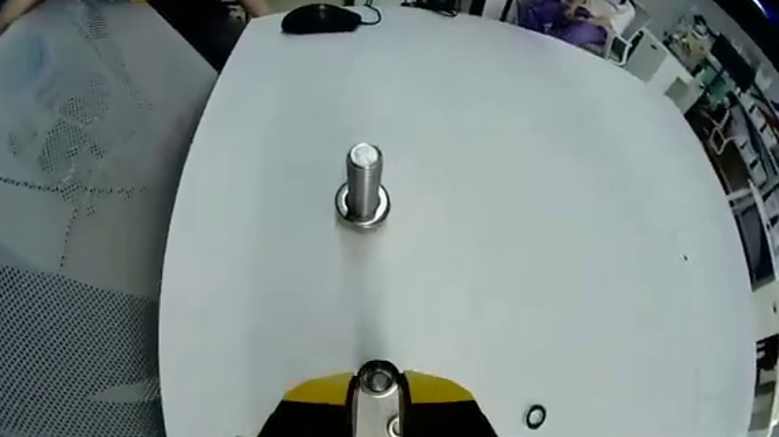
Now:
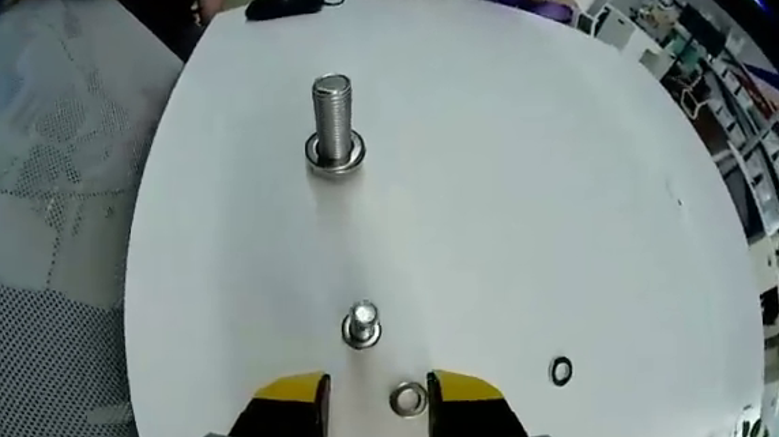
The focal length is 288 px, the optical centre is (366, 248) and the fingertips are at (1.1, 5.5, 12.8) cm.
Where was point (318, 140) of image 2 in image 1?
[347, 194]
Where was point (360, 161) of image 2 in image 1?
[384, 217]
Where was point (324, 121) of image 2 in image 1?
[355, 186]
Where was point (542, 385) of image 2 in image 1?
[516, 425]
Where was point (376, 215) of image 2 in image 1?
[394, 269]
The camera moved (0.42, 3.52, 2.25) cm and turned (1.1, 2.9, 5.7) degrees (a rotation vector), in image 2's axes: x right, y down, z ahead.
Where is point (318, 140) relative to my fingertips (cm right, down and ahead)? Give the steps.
Same point in image 1: (347, 194)
Lens distortion: too large to triangulate
Depth by eye ≈ 16.2 cm
Right of the camera ≈ -2.9 cm
Down from the camera ≈ -6.4 cm
Offset = (right, down, depth) − fingertips = (-2.9, -6.4, 16.2) − (1.1, 5.5, 12.8) = (-4.0, -11.9, 3.4) cm
Would the fingertips close on that exact spot? no
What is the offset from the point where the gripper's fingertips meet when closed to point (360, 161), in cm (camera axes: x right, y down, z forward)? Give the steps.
Same point in image 1: (384, 217)
Lens distortion: small
Without the rotation = (384, 217) rotated by (-1.1, -2.9, -5.7) degrees = (367, 222)
Shift in y = 222 − 161 = 61 px
Pixels from centre = 222 − 248 = -26 px
Depth = (focal length × move down − pixels from centre × move ahead) / shift = (288 × 3.52 − (-26) × 2.25) / 61 = (1013.76 − (-58.5)) / 61 = 1072.26 / 61 = 17.6 cm
Right of the camera ≈ -0.4 cm
Down from the camera ≈ -5.5 cm
Offset = (right, down, depth) − fingertips = (-0.4, -5.5, 17.6) − (1.1, 5.5, 12.8) = (-1.5, -11.0, 4.8) cm
Would the fingertips close on that exact spot? no
